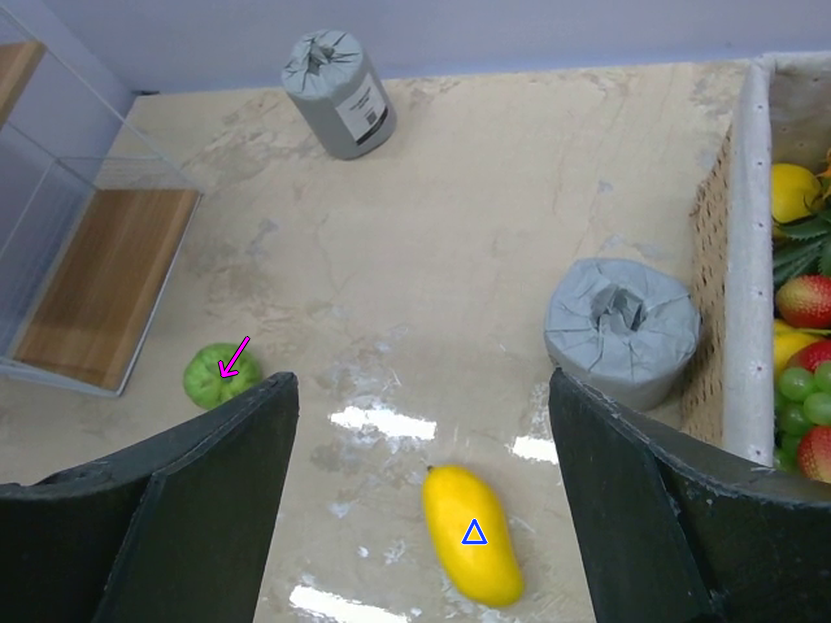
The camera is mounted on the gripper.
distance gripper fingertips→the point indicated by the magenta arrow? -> Around 427 mm.
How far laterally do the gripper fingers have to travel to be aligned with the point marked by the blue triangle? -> Right: 40 mm.
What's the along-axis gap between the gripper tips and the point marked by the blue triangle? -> Around 49 mm.
